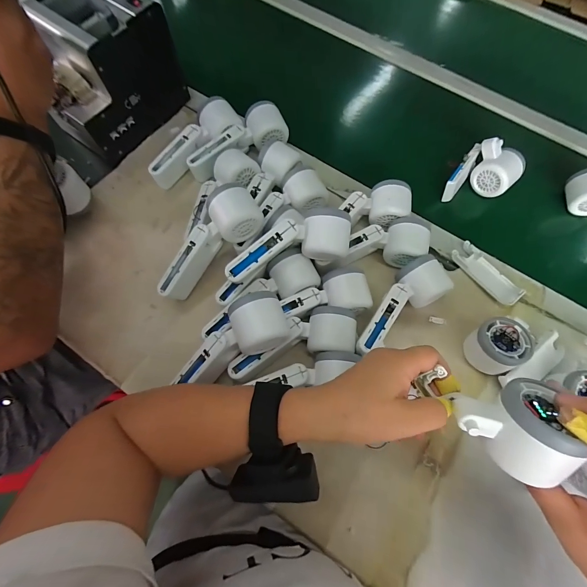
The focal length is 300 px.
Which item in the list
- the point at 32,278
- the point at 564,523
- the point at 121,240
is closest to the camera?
the point at 564,523

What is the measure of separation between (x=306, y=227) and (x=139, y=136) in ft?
1.090

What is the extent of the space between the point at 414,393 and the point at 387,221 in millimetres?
261

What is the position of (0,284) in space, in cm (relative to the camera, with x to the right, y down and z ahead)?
(-26.2, -0.8, 26.6)

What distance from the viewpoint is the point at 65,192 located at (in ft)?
1.229

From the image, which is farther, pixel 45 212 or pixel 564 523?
pixel 45 212

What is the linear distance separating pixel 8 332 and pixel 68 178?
216mm

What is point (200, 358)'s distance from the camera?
0.326 m

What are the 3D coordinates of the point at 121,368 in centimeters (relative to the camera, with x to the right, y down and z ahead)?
(-21.3, 9.3, 36.8)

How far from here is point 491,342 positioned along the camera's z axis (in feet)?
1.158

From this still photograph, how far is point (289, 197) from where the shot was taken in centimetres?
43.0

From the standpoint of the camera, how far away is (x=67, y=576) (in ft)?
0.480

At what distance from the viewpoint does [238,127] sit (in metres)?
0.454

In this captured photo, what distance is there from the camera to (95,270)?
0.400 m

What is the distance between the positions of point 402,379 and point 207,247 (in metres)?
0.276

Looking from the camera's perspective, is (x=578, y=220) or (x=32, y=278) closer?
(x=32, y=278)

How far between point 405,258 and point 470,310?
0.431ft

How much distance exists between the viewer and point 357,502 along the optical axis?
1.115ft

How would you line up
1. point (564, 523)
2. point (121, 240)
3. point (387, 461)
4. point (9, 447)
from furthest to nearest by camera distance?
point (9, 447) > point (121, 240) > point (387, 461) > point (564, 523)

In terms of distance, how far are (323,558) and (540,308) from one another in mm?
423

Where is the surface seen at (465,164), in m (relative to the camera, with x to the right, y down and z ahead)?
(0.268, -0.200, 0.463)

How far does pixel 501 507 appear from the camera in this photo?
1.074 ft

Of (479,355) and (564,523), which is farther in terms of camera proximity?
(479,355)
